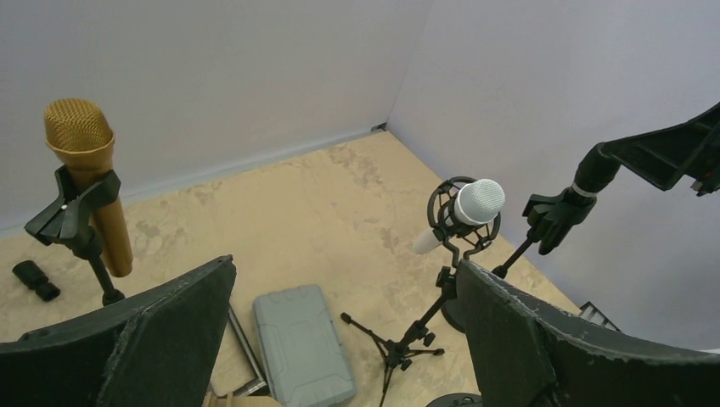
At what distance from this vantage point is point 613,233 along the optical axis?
0.759 metres

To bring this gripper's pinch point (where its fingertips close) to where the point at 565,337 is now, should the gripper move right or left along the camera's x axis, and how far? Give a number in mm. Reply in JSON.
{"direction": "right", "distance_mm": 49}

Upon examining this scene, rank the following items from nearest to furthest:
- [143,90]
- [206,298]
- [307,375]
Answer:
[206,298] → [307,375] → [143,90]

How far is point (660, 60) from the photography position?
0.617m

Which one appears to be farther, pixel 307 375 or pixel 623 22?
pixel 623 22

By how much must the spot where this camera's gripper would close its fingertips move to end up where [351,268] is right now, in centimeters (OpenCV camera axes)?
(-2.0, 10.1, 59.6)

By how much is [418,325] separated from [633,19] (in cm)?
64.1

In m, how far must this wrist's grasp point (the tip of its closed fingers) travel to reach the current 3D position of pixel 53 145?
0.309

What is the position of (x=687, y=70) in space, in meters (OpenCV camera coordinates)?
(0.532, -0.225, 0.597)

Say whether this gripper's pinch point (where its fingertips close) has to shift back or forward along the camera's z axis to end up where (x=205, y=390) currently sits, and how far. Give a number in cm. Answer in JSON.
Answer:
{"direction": "back", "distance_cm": 2.9}

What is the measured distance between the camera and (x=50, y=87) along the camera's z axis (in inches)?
20.58

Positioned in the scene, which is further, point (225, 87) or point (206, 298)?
point (225, 87)

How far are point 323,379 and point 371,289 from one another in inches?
8.64

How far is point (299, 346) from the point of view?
56.0 centimetres

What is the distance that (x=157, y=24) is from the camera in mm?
552

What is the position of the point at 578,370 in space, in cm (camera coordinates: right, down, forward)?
(3.9, 3.0, 6.7)

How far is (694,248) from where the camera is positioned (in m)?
0.663

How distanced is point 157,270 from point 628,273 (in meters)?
0.927

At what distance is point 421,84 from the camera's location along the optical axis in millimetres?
1007

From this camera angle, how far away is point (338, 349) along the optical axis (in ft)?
1.884

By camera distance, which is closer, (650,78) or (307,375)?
(307,375)

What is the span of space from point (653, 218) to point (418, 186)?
0.508m

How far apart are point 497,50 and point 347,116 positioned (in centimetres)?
40.6

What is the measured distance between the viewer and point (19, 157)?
21.97 inches

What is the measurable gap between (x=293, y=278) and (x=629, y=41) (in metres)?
0.745

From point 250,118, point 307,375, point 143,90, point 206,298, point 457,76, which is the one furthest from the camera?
point 457,76

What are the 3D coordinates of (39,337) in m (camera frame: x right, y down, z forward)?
(-0.063, 0.025, 0.070)
